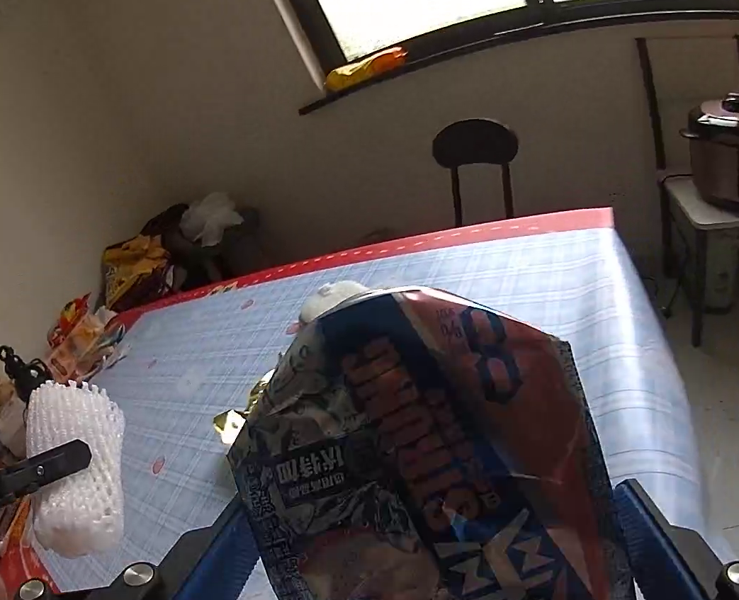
How much extra depth does the stand at <708, 208> have over the point at <244, 356>? No need to be exact. Spell it out.
twenty-six centimetres

How much extra depth does the point at <638, 20> have over the point at <531, 540>? No need to be exact. Spell it out.
eighty centimetres

How much extra depth does the point at <232, 73> have over the point at <282, 557>? No need to be exact. Spell it out.
one hundred twenty-two centimetres

How much extra depth does the point at <572, 45> have over the point at <287, 503>? No need to be exact. Spell it out.
ninety-one centimetres

Could you tell me how far apart the point at <572, 45> and the stand at <708, 208> really are? No need to be exact. Spell it out.
sixty centimetres

How far does the point at <638, 20> sit from the point at <244, 356>? No need to be exact. Spell it out.
one hundred thirty centimetres

